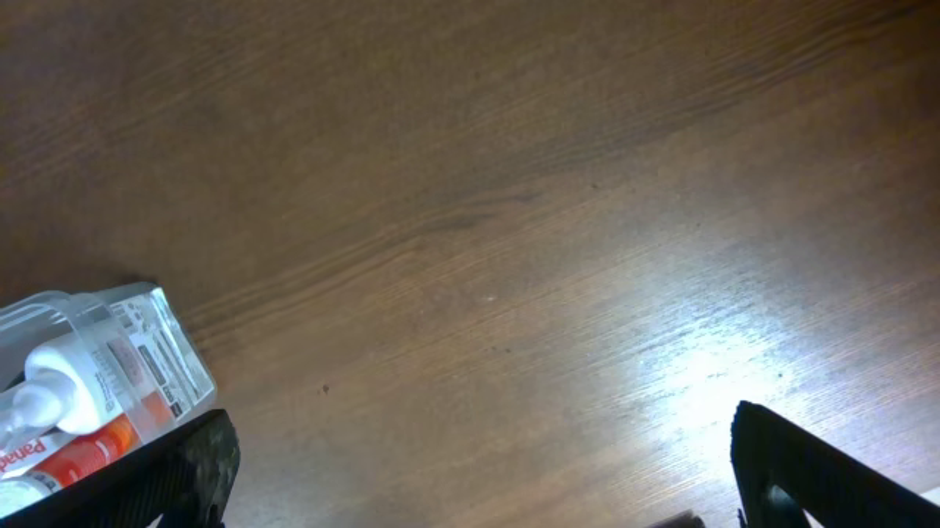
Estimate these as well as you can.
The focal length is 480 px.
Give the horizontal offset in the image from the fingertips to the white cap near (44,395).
The left-right offset of the white cap near (44,395) with respect to the end effector is 0.244 metres left.
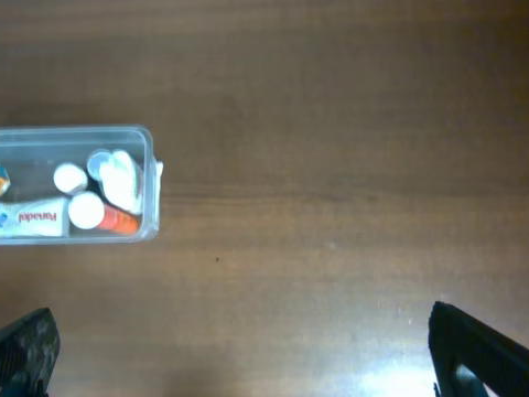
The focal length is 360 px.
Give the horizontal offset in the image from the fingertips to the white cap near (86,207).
The left-right offset of the white cap near (86,207) with respect to the end effector is 0.144 metres left.
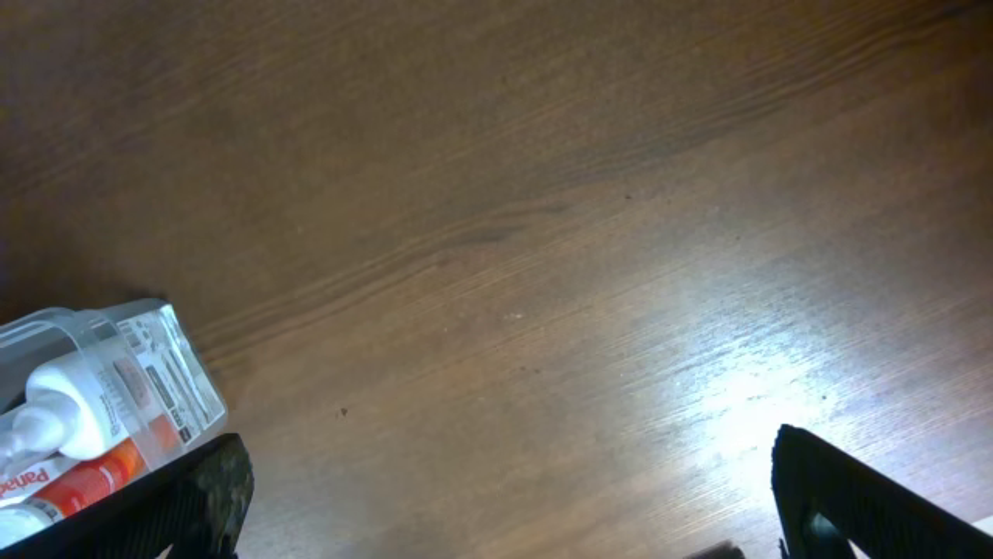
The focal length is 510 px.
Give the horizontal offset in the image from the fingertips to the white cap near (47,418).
The left-right offset of the white cap near (47,418) with respect to the end effector is 0.244 metres left.
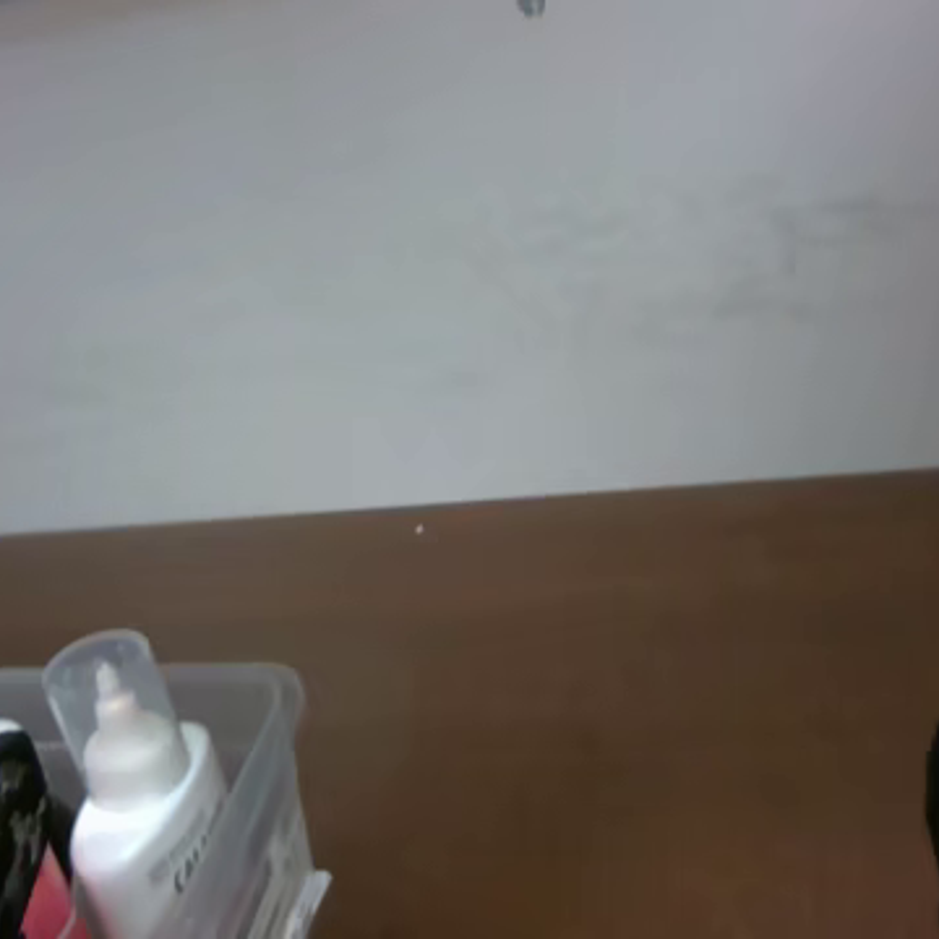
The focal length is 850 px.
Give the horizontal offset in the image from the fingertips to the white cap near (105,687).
The left-right offset of the white cap near (105,687) with respect to the end effector is 0.102 metres left.
